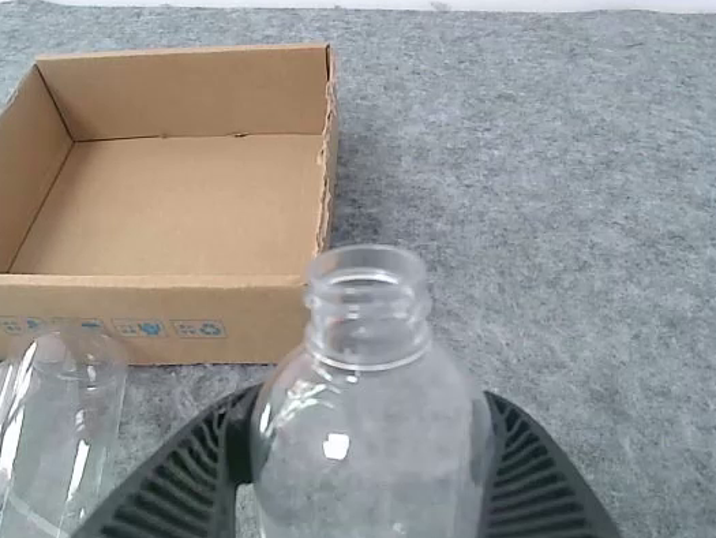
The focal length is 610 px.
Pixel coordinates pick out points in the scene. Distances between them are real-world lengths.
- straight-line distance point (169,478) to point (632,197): 29.6 centimeters
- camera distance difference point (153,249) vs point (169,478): 22.5 centimeters
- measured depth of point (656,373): 26.4 centimeters
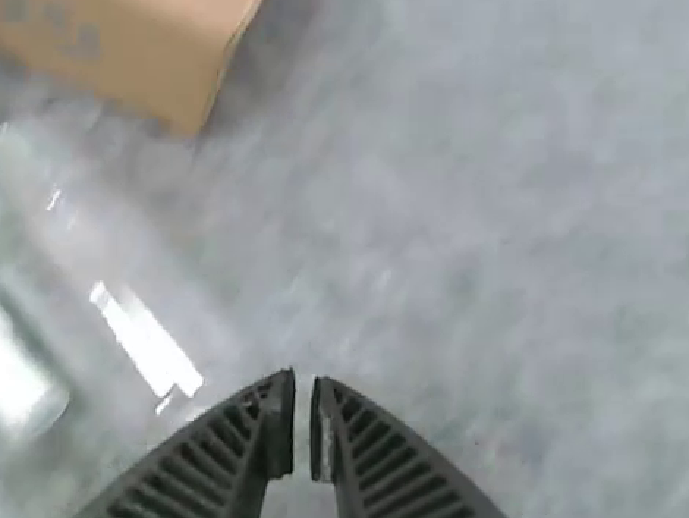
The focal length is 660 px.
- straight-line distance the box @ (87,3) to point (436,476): 16.3 centimeters
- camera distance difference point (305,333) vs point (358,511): 12.7 centimeters
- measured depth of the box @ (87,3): 18.9 centimeters
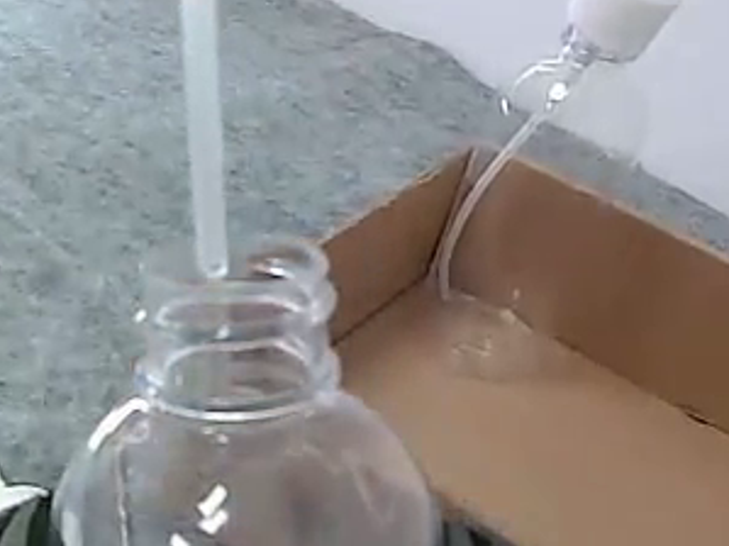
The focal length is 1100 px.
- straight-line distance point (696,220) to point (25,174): 31.9 centimeters
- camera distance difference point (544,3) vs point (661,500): 21.0 centimeters
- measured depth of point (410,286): 42.0 centimeters
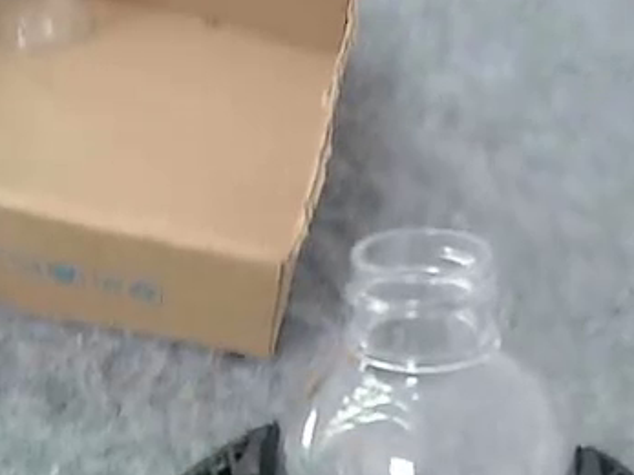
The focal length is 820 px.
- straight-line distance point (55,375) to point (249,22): 18.8 centimeters
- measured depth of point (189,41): 37.4 centimeters
